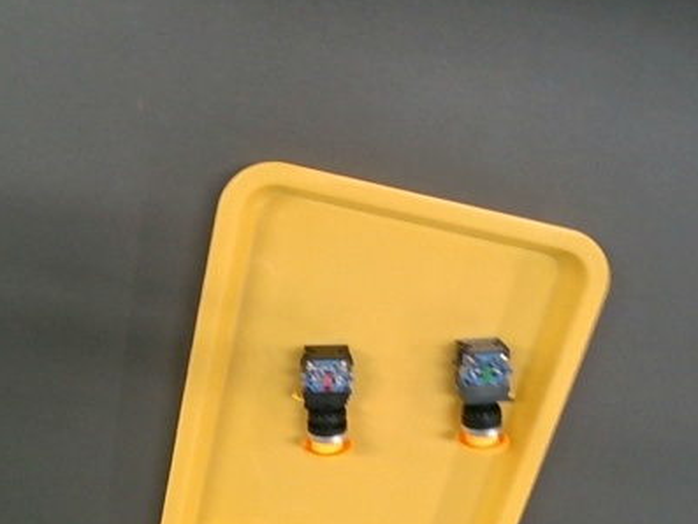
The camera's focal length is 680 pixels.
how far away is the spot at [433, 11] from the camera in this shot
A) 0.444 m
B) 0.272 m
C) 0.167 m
A) 0.444 m

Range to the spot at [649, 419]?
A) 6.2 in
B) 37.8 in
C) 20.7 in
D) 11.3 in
C) 20.7 in

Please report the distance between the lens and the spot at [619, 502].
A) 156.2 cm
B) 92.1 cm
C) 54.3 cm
C) 54.3 cm

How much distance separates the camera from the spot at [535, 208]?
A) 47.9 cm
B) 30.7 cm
A) 47.9 cm

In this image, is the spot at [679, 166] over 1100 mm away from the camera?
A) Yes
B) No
B) No

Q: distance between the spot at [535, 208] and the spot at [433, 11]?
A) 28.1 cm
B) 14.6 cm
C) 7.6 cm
B) 14.6 cm

